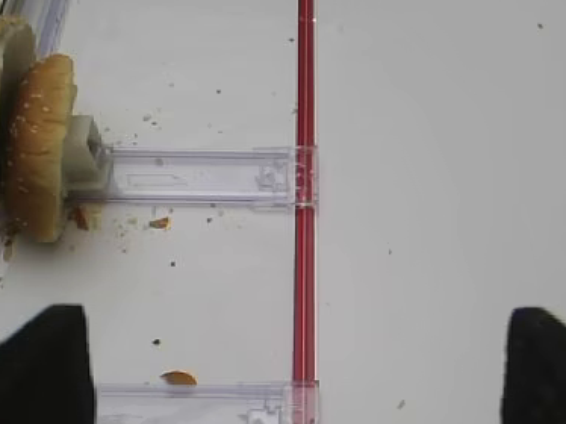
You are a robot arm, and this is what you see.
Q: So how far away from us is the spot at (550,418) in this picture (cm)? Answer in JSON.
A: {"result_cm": 10.2}
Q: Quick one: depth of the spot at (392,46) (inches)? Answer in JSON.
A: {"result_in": 18.4}
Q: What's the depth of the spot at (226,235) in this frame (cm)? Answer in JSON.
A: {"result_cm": 39.1}
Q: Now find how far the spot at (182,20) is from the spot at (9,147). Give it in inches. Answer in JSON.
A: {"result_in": 7.2}
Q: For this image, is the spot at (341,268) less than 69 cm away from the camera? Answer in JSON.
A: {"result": true}
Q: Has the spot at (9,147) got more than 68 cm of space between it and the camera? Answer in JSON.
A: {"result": false}
